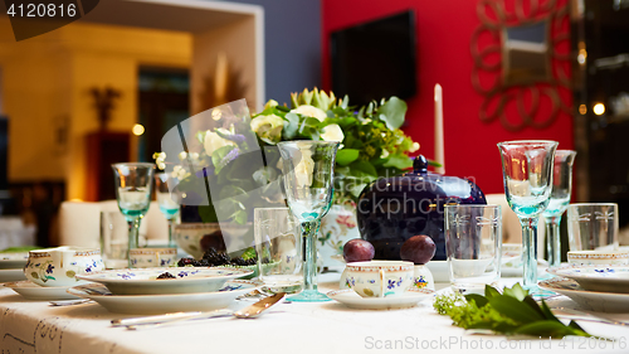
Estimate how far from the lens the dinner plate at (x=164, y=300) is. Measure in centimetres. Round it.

around 126 centimetres

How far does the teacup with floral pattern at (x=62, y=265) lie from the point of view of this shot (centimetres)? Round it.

around 145 centimetres

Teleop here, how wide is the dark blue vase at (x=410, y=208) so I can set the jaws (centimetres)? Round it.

around 21 centimetres

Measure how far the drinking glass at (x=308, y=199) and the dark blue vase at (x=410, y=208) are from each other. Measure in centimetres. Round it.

around 29 centimetres

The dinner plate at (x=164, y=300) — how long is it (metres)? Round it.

around 0.24 metres

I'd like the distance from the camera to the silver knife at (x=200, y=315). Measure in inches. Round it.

around 48 inches

